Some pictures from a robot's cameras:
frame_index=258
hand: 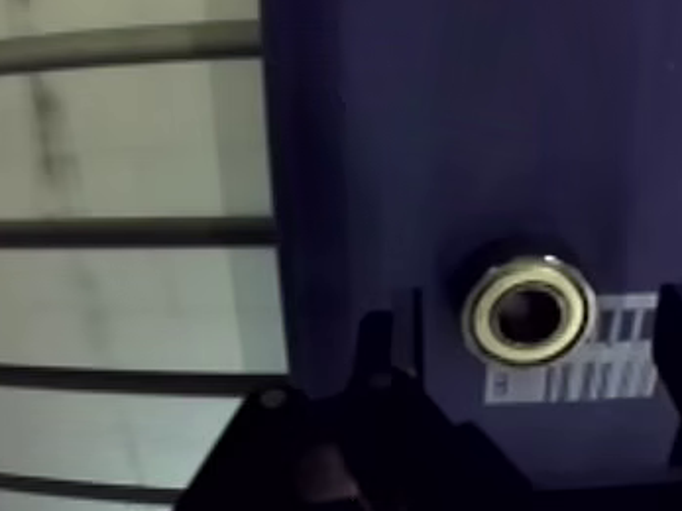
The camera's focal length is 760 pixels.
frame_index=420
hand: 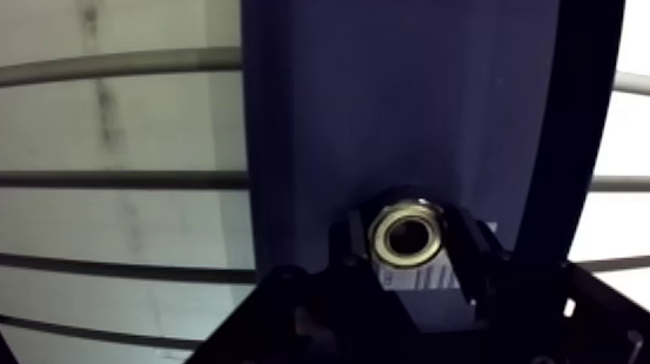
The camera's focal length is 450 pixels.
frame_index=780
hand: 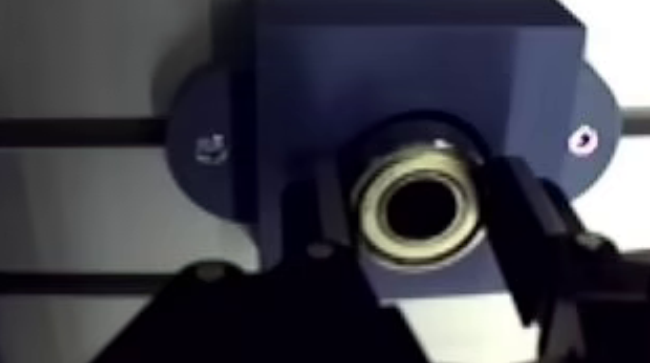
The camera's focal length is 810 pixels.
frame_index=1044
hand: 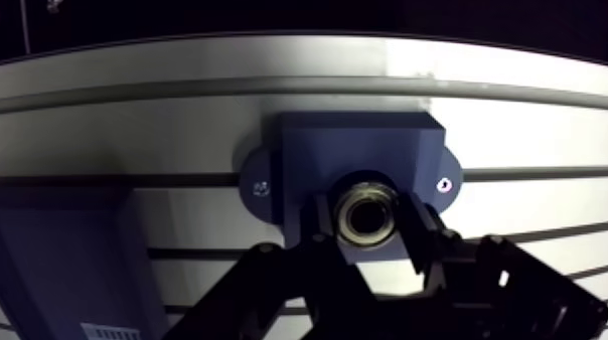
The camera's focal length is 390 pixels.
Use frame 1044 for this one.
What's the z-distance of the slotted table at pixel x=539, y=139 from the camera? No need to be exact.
200 millimetres, roughly.

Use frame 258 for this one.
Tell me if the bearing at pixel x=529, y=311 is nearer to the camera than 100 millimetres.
No.

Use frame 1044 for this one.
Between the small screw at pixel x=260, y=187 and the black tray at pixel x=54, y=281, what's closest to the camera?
Should be the small screw.

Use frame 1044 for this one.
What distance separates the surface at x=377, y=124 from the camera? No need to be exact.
That's 171 millimetres.

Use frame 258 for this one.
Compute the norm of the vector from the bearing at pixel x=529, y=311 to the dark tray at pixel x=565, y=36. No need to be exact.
Around 70 millimetres, point to point.

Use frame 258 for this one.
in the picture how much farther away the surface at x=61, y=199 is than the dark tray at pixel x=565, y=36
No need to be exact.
The surface at x=61, y=199 sits 33 millimetres further back.

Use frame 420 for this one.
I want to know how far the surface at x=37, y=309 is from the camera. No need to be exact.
217 millimetres.

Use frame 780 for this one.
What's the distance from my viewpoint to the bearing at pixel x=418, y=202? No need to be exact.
179 millimetres from the camera.

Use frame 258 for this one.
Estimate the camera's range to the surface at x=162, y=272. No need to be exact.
201 millimetres or so.

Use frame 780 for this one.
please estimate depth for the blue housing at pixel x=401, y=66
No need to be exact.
It's about 172 millimetres away.

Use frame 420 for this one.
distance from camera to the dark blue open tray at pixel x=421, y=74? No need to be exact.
Somewhere near 157 millimetres.

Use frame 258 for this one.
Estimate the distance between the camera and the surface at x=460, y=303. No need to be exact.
The surface at x=460, y=303 sits about 192 millimetres away.

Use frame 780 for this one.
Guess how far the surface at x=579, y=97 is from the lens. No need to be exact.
I'd estimate 195 millimetres.

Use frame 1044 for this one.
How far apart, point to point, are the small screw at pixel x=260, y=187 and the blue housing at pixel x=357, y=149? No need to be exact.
It comes to 53 millimetres.

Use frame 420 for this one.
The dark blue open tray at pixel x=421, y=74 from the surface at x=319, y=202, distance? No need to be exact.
It's about 64 millimetres.

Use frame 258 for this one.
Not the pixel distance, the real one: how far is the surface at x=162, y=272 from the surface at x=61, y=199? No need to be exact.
My estimate is 34 millimetres.

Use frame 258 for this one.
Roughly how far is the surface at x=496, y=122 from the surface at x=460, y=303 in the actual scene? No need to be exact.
About 49 millimetres.

